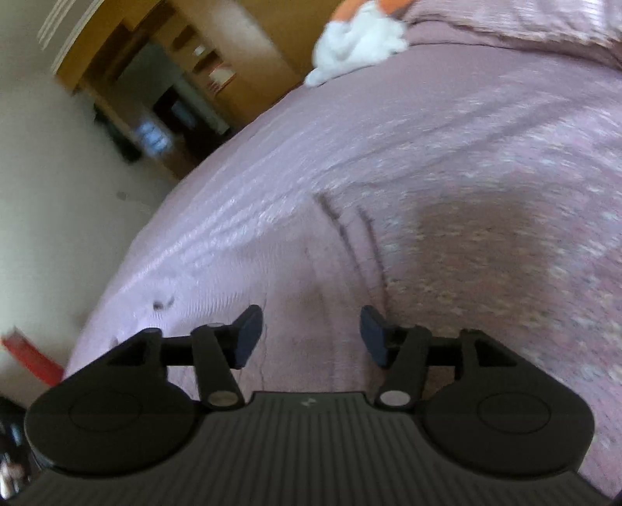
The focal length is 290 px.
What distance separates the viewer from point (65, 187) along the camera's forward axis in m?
1.788

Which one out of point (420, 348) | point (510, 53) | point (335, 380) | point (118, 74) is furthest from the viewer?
point (118, 74)

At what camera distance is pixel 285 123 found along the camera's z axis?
0.759 meters

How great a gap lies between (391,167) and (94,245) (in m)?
2.428

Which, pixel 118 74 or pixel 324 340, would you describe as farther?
pixel 118 74

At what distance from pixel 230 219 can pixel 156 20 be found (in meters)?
2.991

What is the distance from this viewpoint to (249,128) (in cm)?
116.6

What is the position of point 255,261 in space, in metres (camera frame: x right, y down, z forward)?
(-0.061, 0.022, 0.327)

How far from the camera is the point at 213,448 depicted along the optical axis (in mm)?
40

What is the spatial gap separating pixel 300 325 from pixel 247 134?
1.001 metres

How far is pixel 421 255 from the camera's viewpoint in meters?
0.191

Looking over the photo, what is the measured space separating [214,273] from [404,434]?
14.42 inches

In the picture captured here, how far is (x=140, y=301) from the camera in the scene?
53.4cm

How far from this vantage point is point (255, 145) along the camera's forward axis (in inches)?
31.11

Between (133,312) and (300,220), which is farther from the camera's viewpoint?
(133,312)

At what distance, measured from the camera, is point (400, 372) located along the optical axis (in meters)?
0.066

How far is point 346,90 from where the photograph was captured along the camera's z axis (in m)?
0.623

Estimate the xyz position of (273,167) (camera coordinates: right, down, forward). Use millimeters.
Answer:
(-67, -137, 526)

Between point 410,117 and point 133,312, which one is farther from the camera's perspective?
point 133,312

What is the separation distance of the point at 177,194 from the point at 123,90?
2.479 m

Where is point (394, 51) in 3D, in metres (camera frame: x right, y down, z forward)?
(0.224, -0.503, 0.630)

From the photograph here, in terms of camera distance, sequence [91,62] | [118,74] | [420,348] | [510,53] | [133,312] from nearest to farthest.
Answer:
[420,348] < [510,53] < [133,312] < [91,62] < [118,74]

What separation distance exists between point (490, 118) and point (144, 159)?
3.310m
